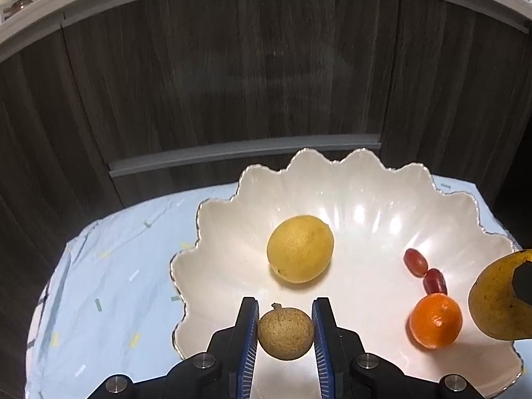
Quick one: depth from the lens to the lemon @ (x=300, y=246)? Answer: The depth is 22.9 cm.
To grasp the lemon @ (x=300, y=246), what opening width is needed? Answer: Probably around 5.3 cm.
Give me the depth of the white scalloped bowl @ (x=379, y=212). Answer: 29.6 cm, roughly.
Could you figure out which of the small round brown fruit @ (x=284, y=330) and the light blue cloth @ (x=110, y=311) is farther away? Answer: The light blue cloth is the more distant one.
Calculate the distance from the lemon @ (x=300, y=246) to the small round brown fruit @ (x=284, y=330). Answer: 12.7 cm
